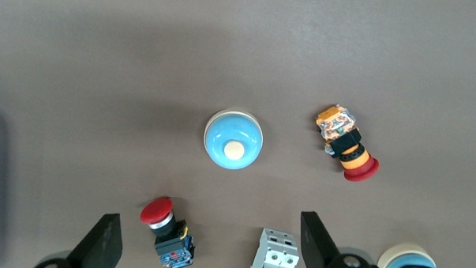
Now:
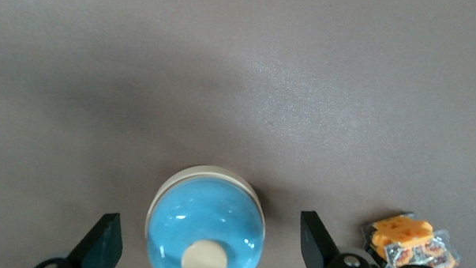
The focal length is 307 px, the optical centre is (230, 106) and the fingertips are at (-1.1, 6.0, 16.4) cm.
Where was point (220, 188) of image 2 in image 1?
[235, 117]
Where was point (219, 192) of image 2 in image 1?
[234, 119]
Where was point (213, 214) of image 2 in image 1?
[233, 130]
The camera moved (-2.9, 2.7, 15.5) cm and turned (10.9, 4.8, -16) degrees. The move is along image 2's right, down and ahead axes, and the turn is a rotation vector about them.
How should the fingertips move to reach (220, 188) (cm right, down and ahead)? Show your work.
In image 1: (235, 117)
Lens distortion: small, but the parallax is too slight for a reliable depth
Depth by eye: about 14.9 cm
Right of the camera = (x - centre x) * depth / focal length = (220 - 230) * 14.9 / 307 = -0.5 cm
Down from the camera = (y - centre y) * depth / focal length = (188 - 106) * 14.9 / 307 = 4.0 cm
Offset = (right, down, depth) - fingertips = (-0.5, 4.0, 14.9) - (-1.1, 6.0, 16.4) = (0.6, -2.0, -1.5) cm
Would closing now pinch that exact spot? no
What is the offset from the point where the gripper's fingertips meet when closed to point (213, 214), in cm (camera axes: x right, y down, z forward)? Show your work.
In image 1: (233, 130)
Lens distortion: small
Corrected for the turn = (233, 130) rotated by (-10.9, -4.8, 16) degrees = (192, 186)
Shift in y = 186 - 214 = -28 px
Pixels from centre = 186 - 106 = 80 px
Depth = (focal length * move down - pixels from centre * move ahead) / shift = (307 * 2.7 - 80 * 15.5) / (-28) = (828.9 - 1240) / (-28) = -411.1 / (-28) = 14.7 cm
Right of the camera = (x - centre x) * depth / focal length = (213 - 230) * 14.7 / 307 = -0.8 cm
Down from the camera = (y - centre y) * depth / focal length = (214 - 106) * 14.7 / 307 = 5.2 cm
Offset = (right, down, depth) - fingertips = (-0.8, 5.2, 14.7) - (-1.1, 6.0, 16.4) = (0.3, -0.8, -1.7) cm
Would closing now pinch that exact spot? yes
